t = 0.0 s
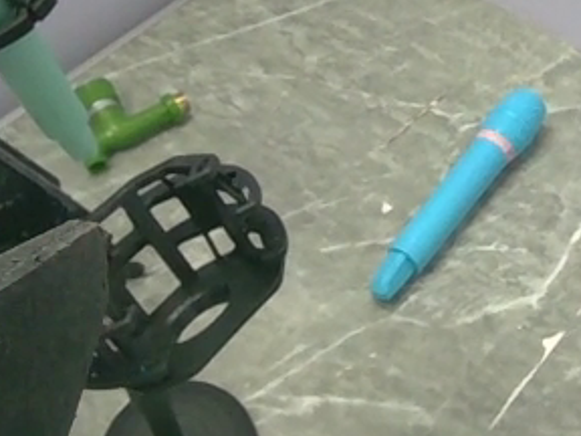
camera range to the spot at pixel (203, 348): 14.4 inches
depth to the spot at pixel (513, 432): 24.7 inches
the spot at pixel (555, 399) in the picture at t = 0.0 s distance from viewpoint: 25.2 inches
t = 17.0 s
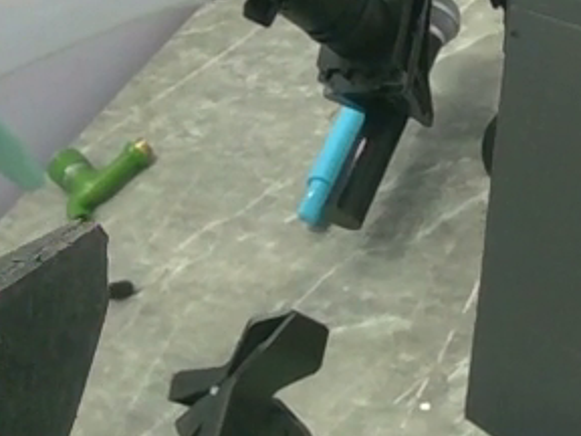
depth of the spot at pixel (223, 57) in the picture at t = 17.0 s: 38.5 inches
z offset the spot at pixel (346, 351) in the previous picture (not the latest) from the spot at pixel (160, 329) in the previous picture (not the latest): 12.3 inches
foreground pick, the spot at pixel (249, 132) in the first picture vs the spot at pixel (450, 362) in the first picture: the spot at pixel (450, 362) in the first picture
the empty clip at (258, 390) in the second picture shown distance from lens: 15.8 inches
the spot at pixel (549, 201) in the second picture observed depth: 17.4 inches
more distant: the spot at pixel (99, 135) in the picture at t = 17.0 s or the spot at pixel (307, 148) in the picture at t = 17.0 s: the spot at pixel (99, 135) in the picture at t = 17.0 s
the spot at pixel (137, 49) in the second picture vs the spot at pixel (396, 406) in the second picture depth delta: 17.5 inches
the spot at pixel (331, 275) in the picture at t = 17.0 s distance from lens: 28.2 inches
